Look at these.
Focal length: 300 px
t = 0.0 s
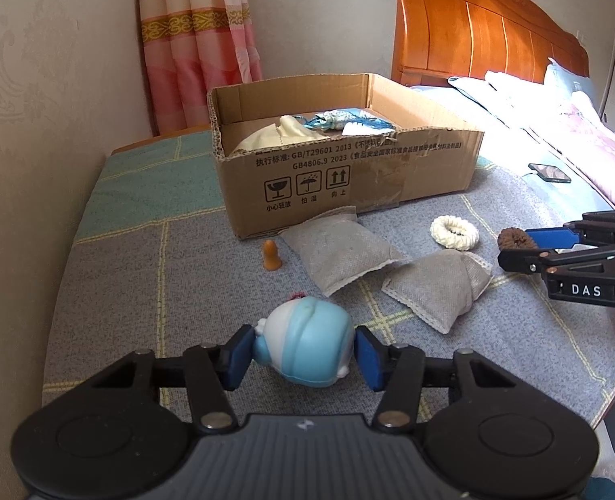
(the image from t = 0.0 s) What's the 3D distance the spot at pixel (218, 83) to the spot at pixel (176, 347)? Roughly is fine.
Measured in 3D, the distance from the spot at pixel (218, 83) to the spot at pixel (176, 347) is 30 in.

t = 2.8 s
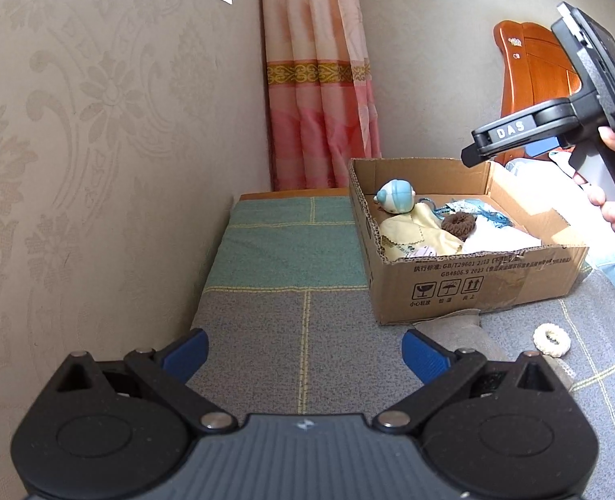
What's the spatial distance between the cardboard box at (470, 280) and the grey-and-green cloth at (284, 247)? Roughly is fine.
The distance of the cardboard box at (470, 280) from the grey-and-green cloth at (284, 247) is about 9 in.

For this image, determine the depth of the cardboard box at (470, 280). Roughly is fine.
The cardboard box at (470, 280) is at a depth of 9 in.

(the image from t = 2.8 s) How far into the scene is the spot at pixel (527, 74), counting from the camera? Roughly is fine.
Seen from the camera, the spot at pixel (527, 74) lies at a depth of 32 in.

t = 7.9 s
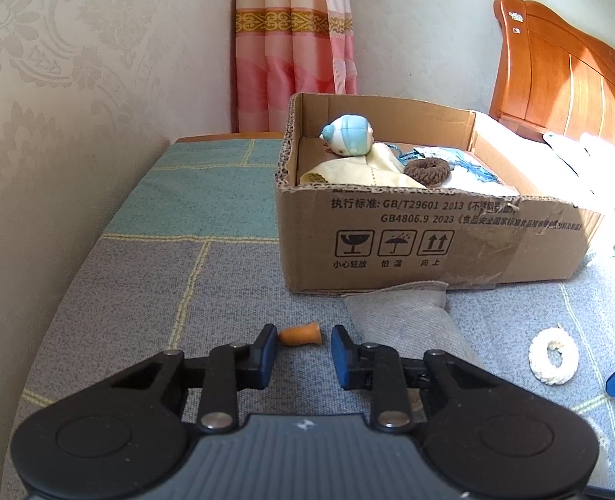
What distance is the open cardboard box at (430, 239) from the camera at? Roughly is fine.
From the viewpoint of this photo, the open cardboard box at (430, 239) is 6 in away.

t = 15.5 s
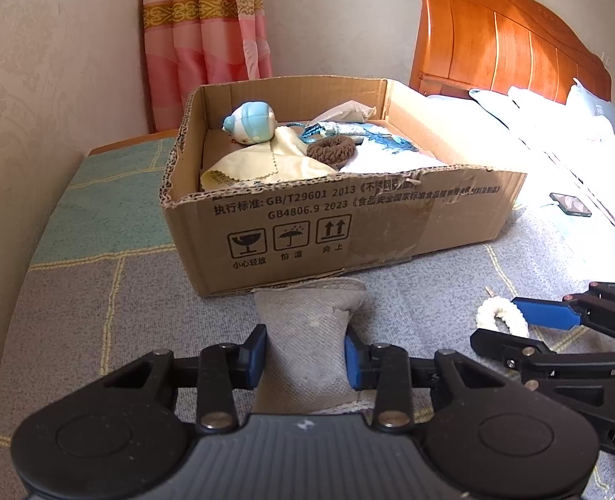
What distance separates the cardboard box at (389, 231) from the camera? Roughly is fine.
From the lens, the cardboard box at (389, 231) is about 7 in away.

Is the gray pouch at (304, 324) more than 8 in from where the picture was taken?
no

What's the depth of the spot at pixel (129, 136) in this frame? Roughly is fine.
The camera depth at the spot at pixel (129, 136) is 21 in.

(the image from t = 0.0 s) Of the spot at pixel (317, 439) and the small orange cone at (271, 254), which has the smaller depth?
Between the small orange cone at (271, 254) and the spot at pixel (317, 439), the nearer to the camera turns out to be the spot at pixel (317, 439).

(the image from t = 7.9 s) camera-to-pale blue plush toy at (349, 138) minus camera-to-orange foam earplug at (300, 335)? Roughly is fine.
The offset in depth of the pale blue plush toy at (349, 138) relative to the orange foam earplug at (300, 335) is 5 in.

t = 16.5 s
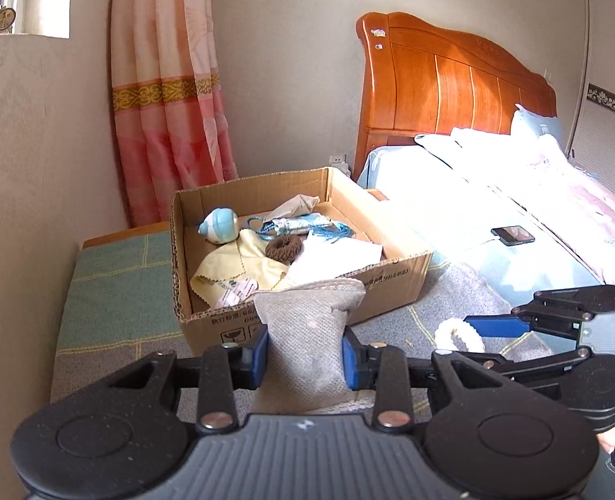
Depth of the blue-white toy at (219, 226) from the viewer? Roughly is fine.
From the lens, the blue-white toy at (219, 226) is about 14 in away.

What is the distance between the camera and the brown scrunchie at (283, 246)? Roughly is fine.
The brown scrunchie at (283, 246) appears at a camera distance of 14 in.

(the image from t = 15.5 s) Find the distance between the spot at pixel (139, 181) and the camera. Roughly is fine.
The camera is separated from the spot at pixel (139, 181) by 11 in.

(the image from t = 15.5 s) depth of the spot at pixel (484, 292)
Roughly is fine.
The spot at pixel (484, 292) is at a depth of 8 in.

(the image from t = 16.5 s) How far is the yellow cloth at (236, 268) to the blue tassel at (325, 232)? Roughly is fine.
The yellow cloth at (236, 268) and the blue tassel at (325, 232) are 5 in apart.

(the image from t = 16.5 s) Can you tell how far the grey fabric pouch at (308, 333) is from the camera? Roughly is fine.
Relative to the camera, the grey fabric pouch at (308, 333) sits at a depth of 5 in.

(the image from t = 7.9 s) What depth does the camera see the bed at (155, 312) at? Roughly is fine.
The picture puts the bed at (155, 312) at a depth of 7 in.

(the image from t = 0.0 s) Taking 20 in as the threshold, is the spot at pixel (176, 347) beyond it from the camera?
no

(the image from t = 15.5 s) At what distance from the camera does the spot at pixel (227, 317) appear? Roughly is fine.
In camera coordinates, the spot at pixel (227, 317) has a depth of 7 in.

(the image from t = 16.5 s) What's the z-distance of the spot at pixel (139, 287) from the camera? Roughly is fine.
The camera depth at the spot at pixel (139, 287) is 13 in.

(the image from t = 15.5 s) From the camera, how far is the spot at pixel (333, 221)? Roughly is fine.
The distance between the camera and the spot at pixel (333, 221) comes out to 6 in.

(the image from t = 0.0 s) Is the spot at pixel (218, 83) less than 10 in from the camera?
no

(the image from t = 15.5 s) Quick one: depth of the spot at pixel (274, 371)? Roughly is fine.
The camera sees the spot at pixel (274, 371) at a depth of 5 in.

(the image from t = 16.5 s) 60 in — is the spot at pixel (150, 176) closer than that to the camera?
yes

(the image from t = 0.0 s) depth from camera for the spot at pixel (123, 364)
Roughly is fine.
The estimated depth of the spot at pixel (123, 364) from the camera is 3 in.

